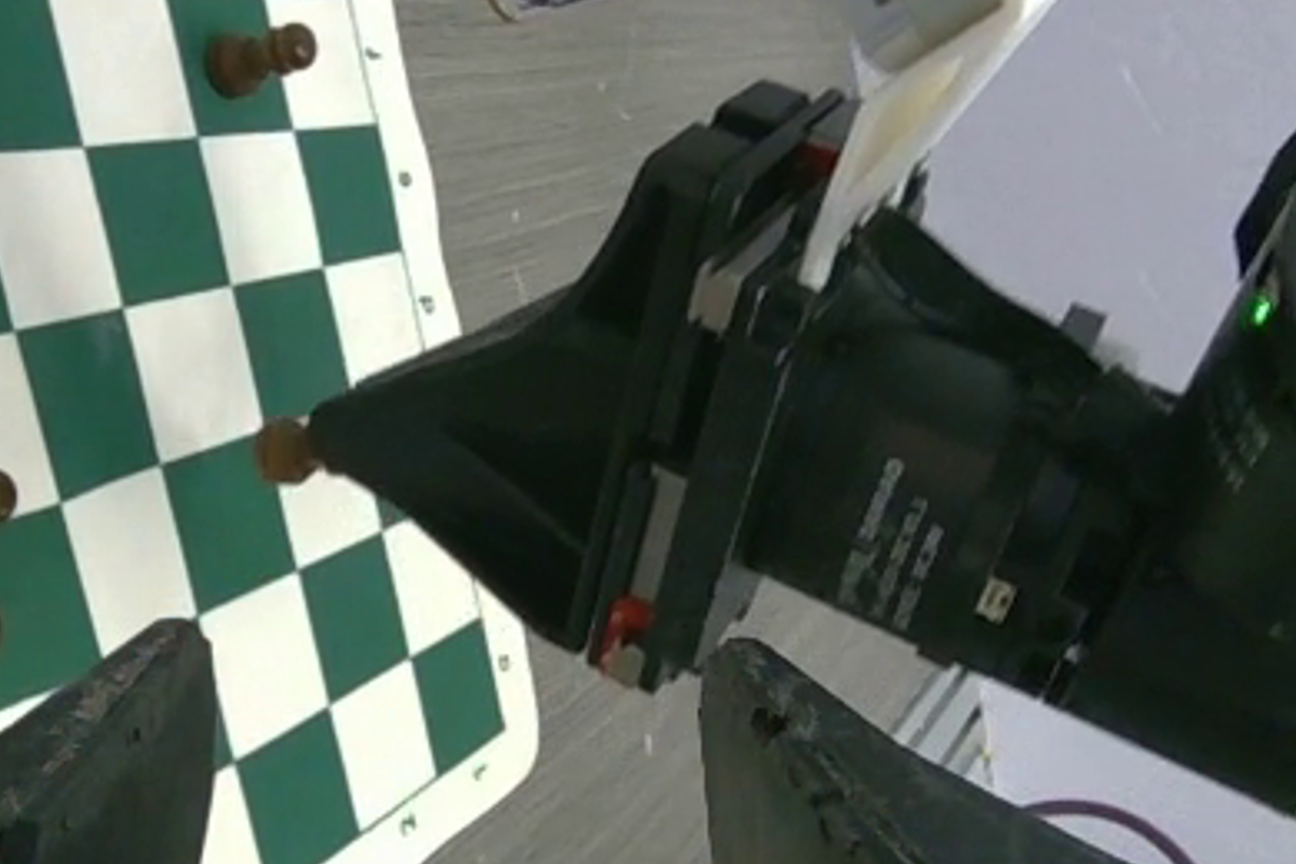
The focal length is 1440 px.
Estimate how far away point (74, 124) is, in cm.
32.1
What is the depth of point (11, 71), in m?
0.307
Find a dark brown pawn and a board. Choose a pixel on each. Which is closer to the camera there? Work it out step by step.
Dark brown pawn: pixel (244, 61), depth ≈ 35.5 cm
Board: pixel (21, 260), depth ≈ 30.5 cm
Depths: 30.5 < 35.5
Closer: board
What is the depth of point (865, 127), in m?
0.213
